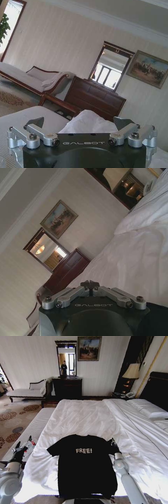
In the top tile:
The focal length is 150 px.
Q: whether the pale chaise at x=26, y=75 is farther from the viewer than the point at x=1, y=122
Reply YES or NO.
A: YES
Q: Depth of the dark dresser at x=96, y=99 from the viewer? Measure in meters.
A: I'd say 3.23 m.
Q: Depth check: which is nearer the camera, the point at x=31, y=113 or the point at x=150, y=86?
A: Should be the point at x=31, y=113.
